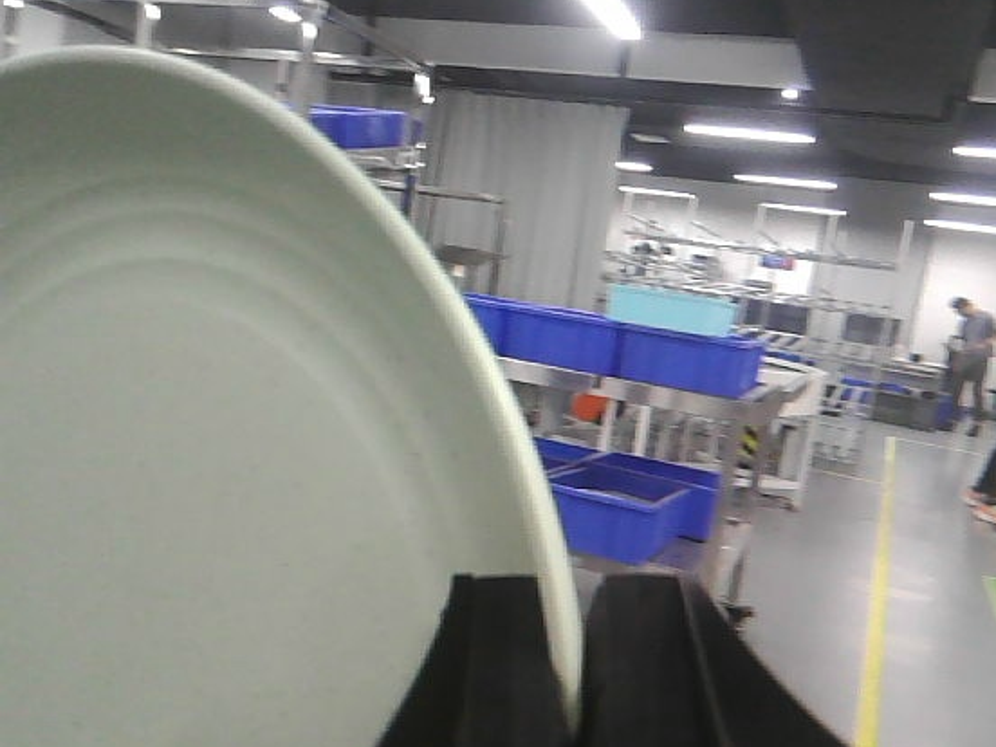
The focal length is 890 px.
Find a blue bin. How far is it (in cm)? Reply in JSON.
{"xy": [708, 365], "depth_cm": 220.8}
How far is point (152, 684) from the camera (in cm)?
16.5
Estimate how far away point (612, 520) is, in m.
2.175
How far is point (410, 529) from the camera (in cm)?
14.5
